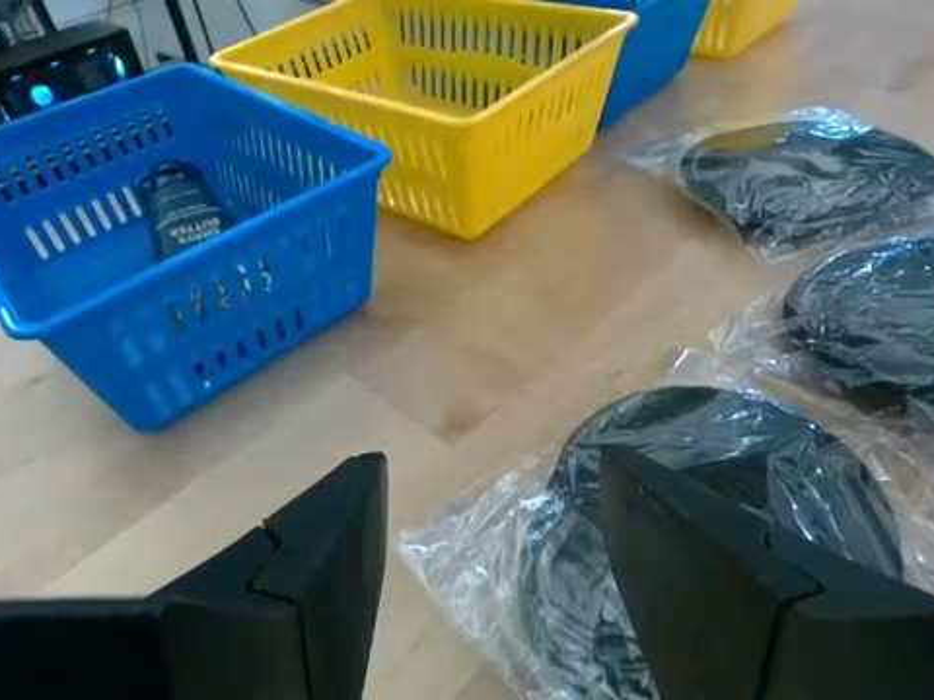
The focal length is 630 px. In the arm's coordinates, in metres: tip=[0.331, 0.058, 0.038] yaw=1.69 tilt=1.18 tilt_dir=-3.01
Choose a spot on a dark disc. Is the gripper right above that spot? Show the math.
Dark disc: at (806, 177)
Spot straight below the gripper: (485, 599)
Gap right in the image ≈ 0.137 m
Gap up in the image ≈ 0.161 m
Image right, in the arm's axes = (cos(yaw), sin(yaw)) = (cos(1.69), sin(1.69)) = (-0.119, 0.993)
Image up, in the arm's axes = (-sin(yaw), cos(yaw)) = (-0.993, -0.119)
Move = gap right × image right + gap up × image up = 0.137 × (-0.119, 0.993) + 0.161 × (-0.993, -0.119) = (-0.176, 0.117) m
Goal = tip + move = (0.331, 0.058) + (-0.176, 0.117) = (0.155, 0.175) m
Length of the move = √((-0.176)² + 0.117²) = 0.211 m
Lined up (within 0.02 m)? 0.211 ≥ 0.02, so no
